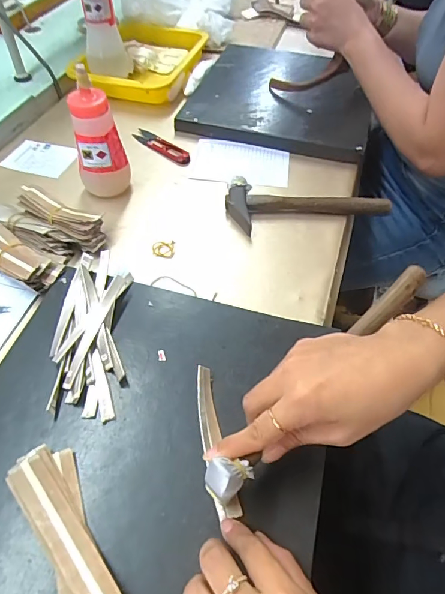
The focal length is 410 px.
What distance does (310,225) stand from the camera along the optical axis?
1.775 feet

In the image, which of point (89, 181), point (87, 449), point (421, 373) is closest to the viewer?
point (421, 373)

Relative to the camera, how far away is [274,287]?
480mm

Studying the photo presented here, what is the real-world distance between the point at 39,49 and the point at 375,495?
1014 mm

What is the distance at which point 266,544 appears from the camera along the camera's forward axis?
27.9cm

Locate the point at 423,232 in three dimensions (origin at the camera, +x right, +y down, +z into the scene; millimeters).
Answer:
(332, -107, 684)

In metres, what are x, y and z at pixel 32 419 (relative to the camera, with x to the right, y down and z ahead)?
(-0.162, 0.105, 0.352)

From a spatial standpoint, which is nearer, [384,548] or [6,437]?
[6,437]

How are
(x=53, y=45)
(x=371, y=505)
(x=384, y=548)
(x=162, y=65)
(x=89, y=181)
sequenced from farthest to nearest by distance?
(x=53, y=45)
(x=162, y=65)
(x=89, y=181)
(x=371, y=505)
(x=384, y=548)

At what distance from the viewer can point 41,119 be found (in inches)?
27.47

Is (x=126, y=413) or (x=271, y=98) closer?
(x=126, y=413)

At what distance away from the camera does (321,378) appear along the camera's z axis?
26.7cm

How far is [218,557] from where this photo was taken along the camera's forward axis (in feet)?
0.817

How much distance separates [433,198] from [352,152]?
0.174m

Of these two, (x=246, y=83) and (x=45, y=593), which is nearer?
(x=45, y=593)

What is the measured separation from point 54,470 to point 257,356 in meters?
0.196

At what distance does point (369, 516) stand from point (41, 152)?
2.149 ft

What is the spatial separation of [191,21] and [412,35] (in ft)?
1.408

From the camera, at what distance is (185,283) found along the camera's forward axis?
469mm

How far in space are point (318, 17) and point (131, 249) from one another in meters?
0.428

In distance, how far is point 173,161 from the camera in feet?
2.015

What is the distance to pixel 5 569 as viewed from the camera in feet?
0.945

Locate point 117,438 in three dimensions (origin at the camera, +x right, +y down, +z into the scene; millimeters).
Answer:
(-88, 118, 345)
